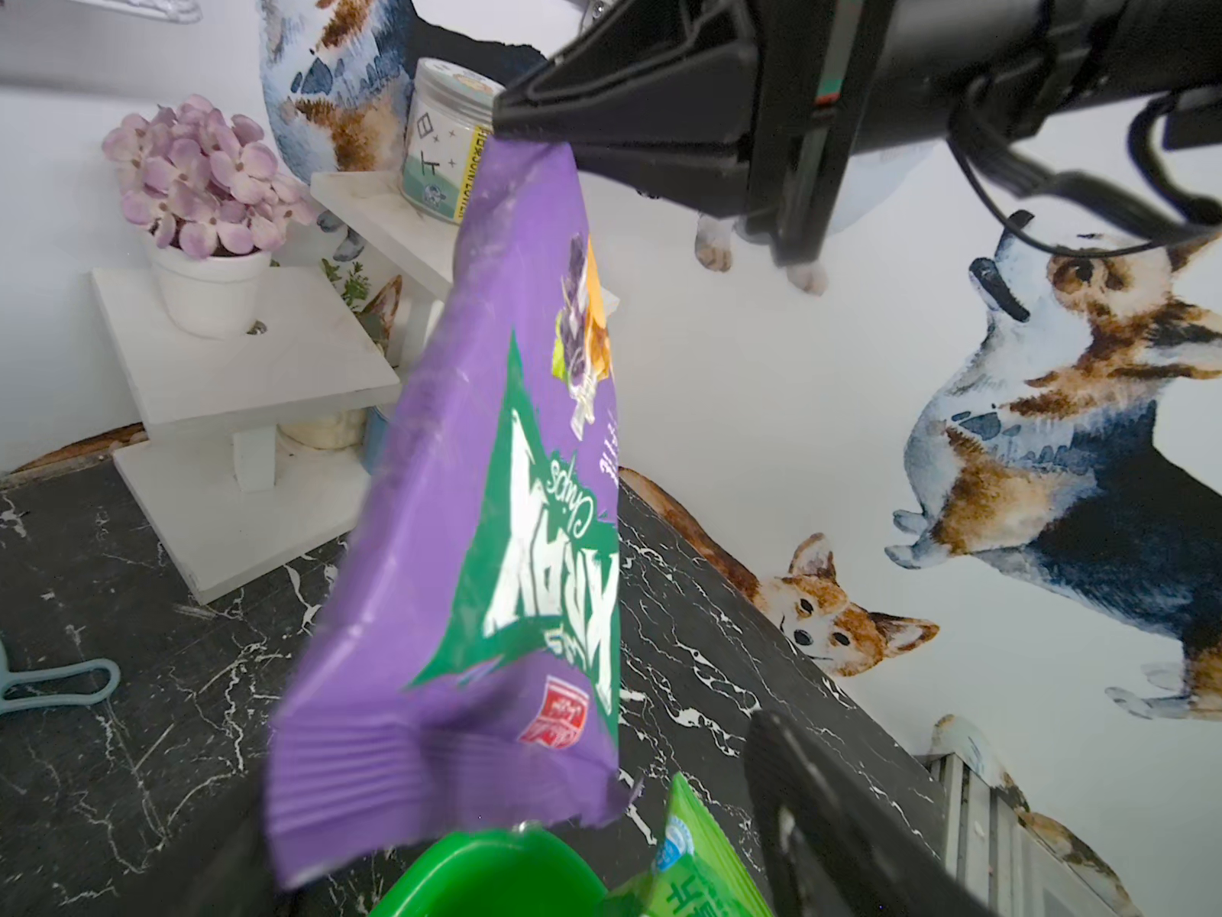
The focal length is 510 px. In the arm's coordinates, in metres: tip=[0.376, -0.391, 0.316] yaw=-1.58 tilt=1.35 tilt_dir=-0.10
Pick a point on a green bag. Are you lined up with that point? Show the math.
Green bag: at (696, 883)
Spot straight below the gripper: below the image
Offset right in the image ≈ 0.104 m
Offset up in the image ≈ 0.007 m
Image right, in the arm's axes = (cos(yaw), sin(yaw)) = (cos(-1.58), sin(-1.58)) = (-0.009, -1.000)
Image up, in the arm's axes = (-sin(yaw), cos(yaw)) = (1.000, -0.009)
Move = offset right * image right + offset up * image up = 0.104 * (-0.009, -1.000) + 0.007 * (1.000, -0.009) = (0.006, -0.104) m
Goal = tip + move = (0.376, -0.391) + (0.006, -0.104) = (0.382, -0.495) m
Distance to move = sqrt(0.006^2 + (-0.104)^2) = 0.104 m
Lined up (within 0.02 m)? 0.104 >= 0.02, so no
